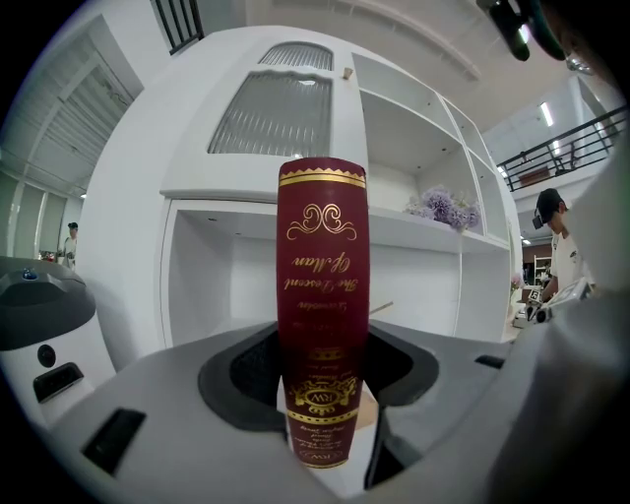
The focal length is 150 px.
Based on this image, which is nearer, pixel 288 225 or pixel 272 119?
pixel 288 225

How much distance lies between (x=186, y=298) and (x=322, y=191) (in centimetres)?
27.0

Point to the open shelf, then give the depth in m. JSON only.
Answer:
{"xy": [226, 285], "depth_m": 0.362}

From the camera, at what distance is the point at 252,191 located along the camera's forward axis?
0.548 ft

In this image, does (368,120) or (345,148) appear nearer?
(345,148)

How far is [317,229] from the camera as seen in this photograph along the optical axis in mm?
66

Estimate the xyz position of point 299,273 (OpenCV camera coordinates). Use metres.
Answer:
(-0.008, 0.010, 0.069)

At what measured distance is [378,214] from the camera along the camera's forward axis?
0.209 m

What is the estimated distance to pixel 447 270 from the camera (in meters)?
0.542

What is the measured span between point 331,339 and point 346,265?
0.128 ft

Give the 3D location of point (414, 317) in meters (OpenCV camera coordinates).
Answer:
(0.379, 0.259, 0.486)

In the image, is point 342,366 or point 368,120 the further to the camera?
point 368,120

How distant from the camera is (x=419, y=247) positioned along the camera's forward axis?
47.8cm

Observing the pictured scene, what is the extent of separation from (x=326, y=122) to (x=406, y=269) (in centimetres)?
50.7

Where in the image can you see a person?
[561,256]

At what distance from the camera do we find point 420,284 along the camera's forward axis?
501 millimetres

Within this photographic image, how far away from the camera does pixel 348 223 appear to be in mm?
69

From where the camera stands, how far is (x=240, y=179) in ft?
0.537

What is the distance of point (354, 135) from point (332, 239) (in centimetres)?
22.9
